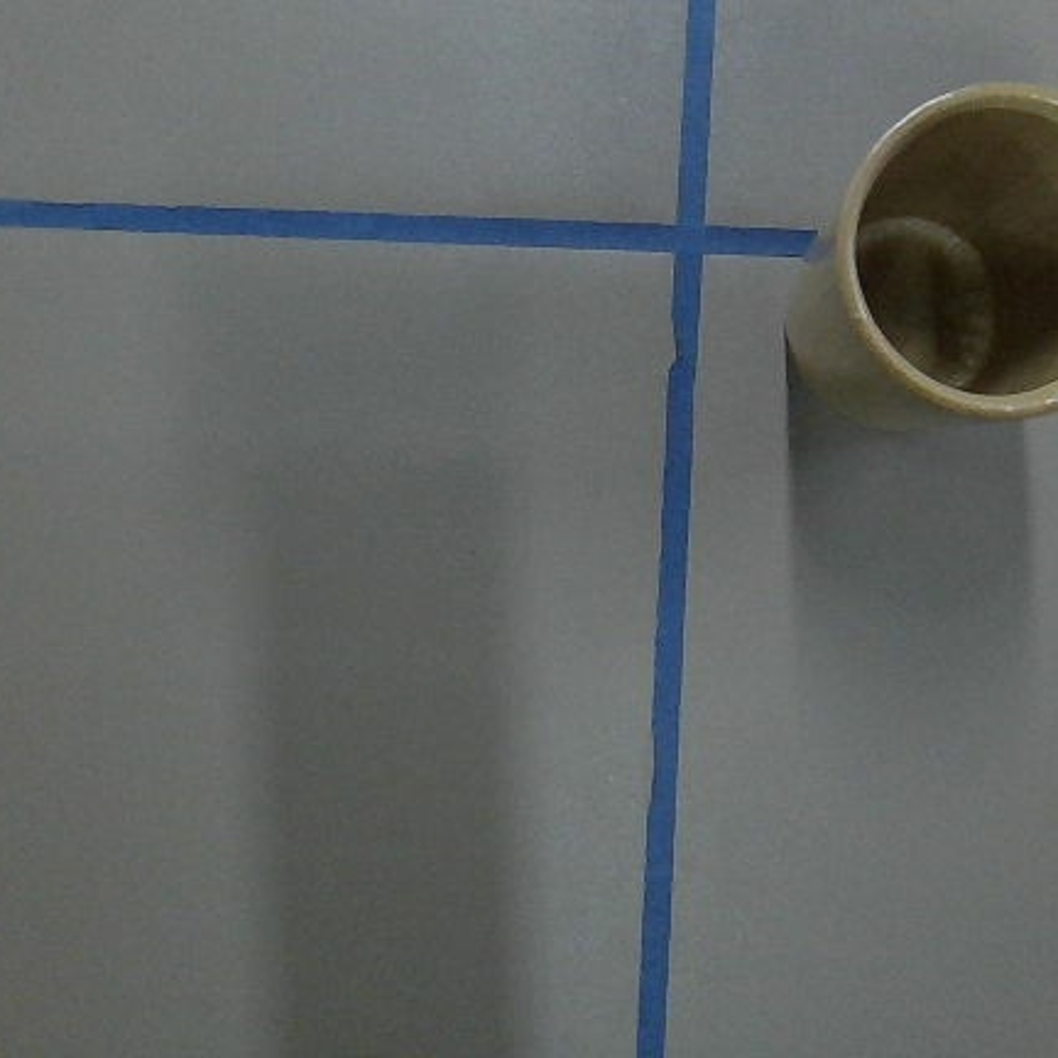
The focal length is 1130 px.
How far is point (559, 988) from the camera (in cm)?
41.0
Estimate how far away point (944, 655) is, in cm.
40.8
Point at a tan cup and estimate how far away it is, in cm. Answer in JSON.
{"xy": [988, 273], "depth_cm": 40.0}
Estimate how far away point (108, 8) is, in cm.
41.5
